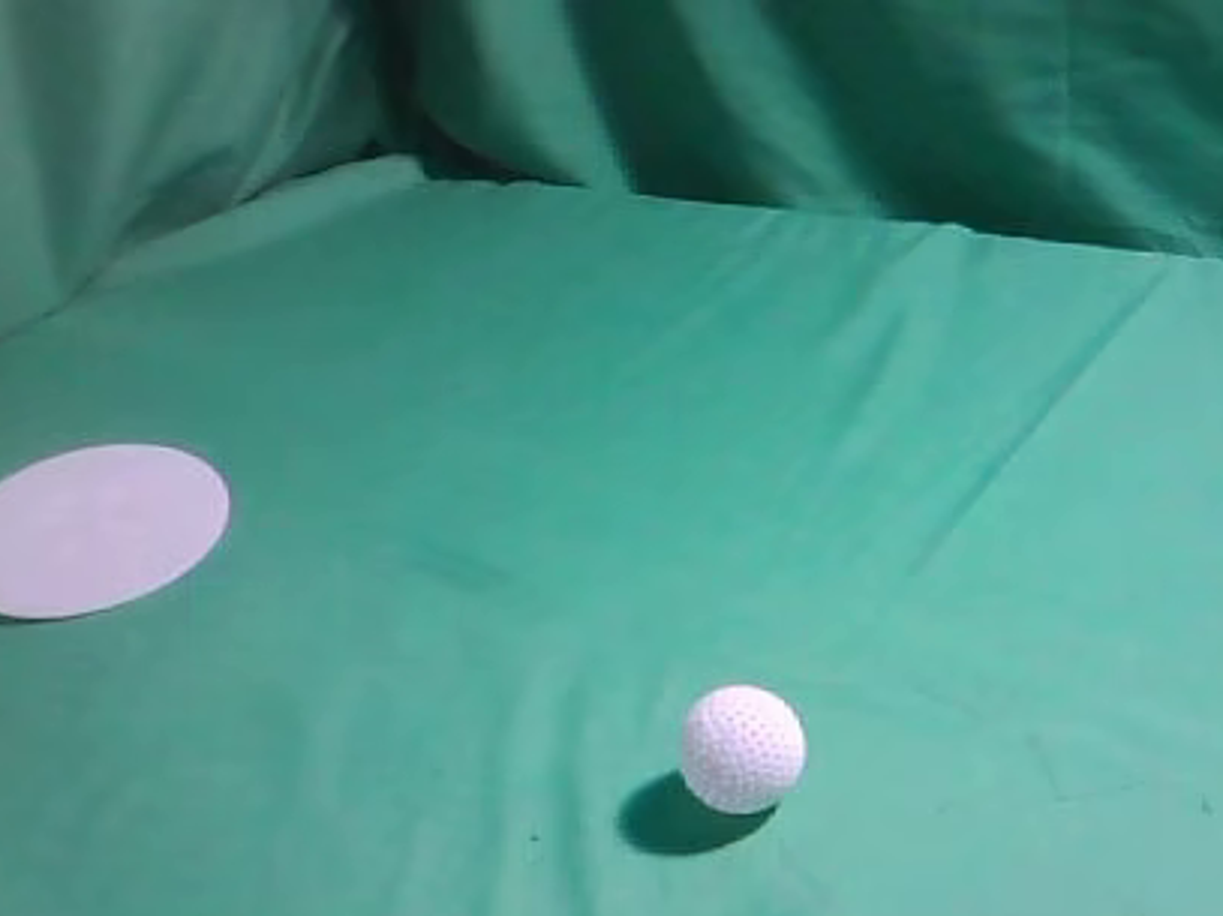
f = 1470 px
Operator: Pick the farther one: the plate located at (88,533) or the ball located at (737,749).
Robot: the plate
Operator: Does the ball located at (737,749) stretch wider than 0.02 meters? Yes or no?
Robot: yes
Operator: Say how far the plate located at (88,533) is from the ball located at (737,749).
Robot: 37.3 centimeters
